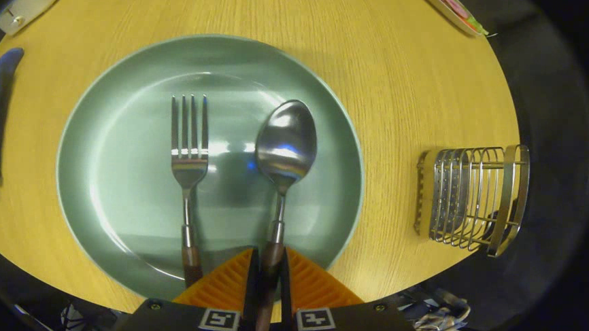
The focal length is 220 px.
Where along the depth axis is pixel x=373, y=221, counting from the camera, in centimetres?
about 18.7 centimetres
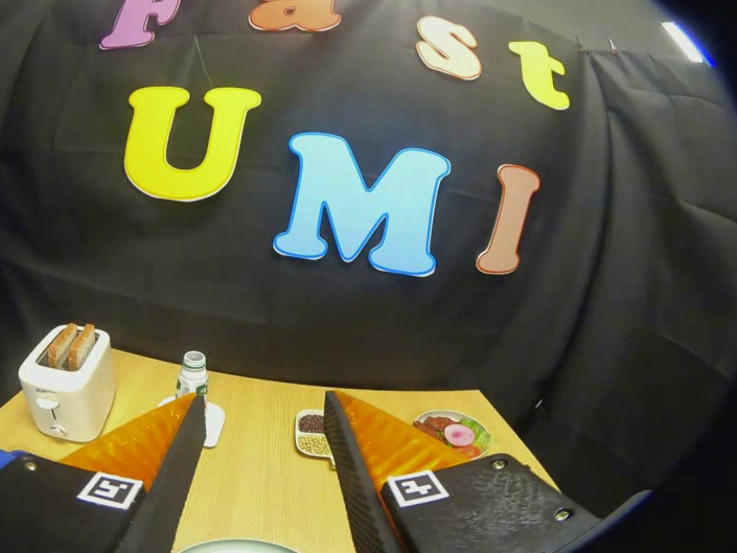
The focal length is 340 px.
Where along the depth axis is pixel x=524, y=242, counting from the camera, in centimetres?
about 59.4 centimetres
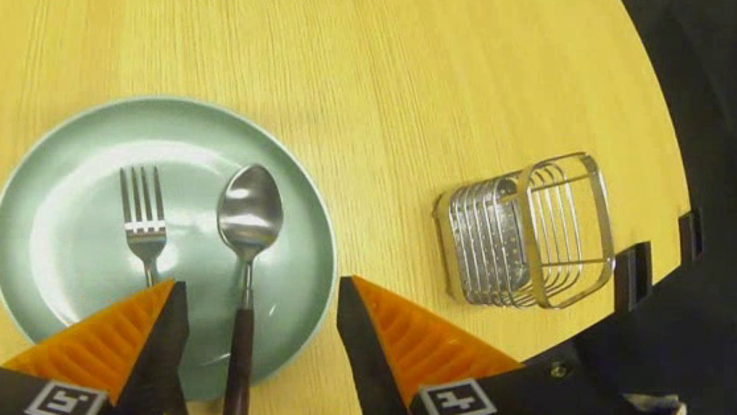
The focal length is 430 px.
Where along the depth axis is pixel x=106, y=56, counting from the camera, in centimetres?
about 21.2 centimetres
